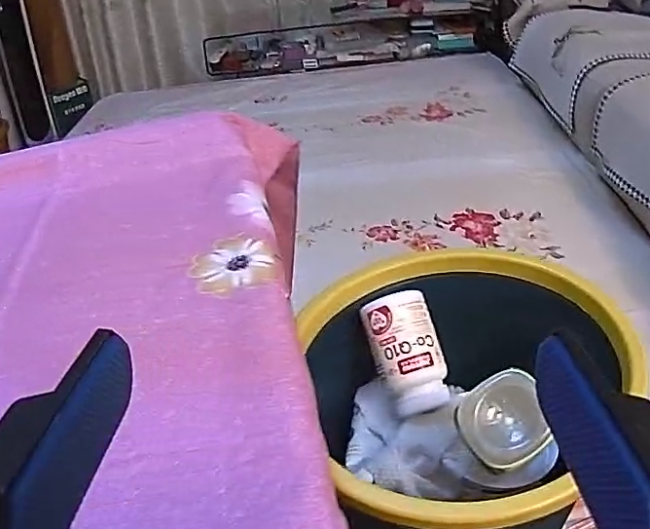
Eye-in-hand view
Q1. From where this photo was taken, how far away is the spot at pixel (247, 405)? I need it in centimetres. A rough figure will do. Reply in plain English.
A1. Somewhere near 30cm.

Q2. From where this photo was taken, how far away is the spot at pixel (524, 467)? I need it in centimetres. A rough figure will do. Reply in plain English.
A2. Somewhere near 34cm.

Q3. From where this photo was taken, how far away is the spot at pixel (419, 450)? I need it in centimetres. A rough figure will do. Reply in plain English.
A3. Somewhere near 39cm.

Q4. From where this photo was taken, how far away is the spot at pixel (584, 200)? I need it in centimetres. A rough figure will do. Reply in plain English.
A4. Somewhere near 137cm.

